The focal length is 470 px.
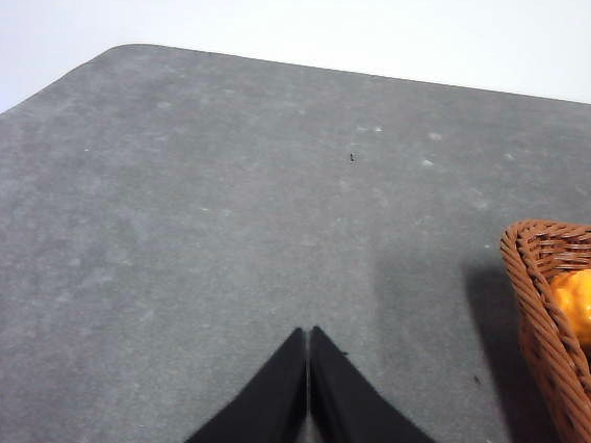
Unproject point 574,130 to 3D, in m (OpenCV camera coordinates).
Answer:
(0.364, -0.119, 0.607)

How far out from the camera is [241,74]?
0.660 metres

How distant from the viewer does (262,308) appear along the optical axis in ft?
0.968

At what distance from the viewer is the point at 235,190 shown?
1.330 ft

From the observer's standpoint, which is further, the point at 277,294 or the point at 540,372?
the point at 277,294

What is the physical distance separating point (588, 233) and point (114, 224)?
0.317 m

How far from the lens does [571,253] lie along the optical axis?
0.285 meters

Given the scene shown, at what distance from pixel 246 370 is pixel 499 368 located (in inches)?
5.77

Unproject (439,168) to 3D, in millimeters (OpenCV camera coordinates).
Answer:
(147, -54, 478)

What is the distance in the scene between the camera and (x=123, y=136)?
1.529ft

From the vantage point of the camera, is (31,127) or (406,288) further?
(31,127)

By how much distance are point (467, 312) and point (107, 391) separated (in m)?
0.220

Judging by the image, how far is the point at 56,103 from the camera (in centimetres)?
51.5

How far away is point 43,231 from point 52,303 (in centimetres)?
7.5

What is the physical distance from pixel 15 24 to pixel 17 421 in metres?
0.707

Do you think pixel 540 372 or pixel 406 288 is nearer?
pixel 540 372

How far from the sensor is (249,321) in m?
0.285

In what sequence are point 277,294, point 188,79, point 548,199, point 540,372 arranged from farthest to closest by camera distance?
1. point 188,79
2. point 548,199
3. point 277,294
4. point 540,372

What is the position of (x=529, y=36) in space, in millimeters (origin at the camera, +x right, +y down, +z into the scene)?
(336, -266, 674)

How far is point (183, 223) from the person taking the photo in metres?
0.360

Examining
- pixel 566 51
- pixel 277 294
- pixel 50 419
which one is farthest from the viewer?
pixel 566 51

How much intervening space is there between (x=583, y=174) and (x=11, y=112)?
0.594 meters

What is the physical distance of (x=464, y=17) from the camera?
2.192ft
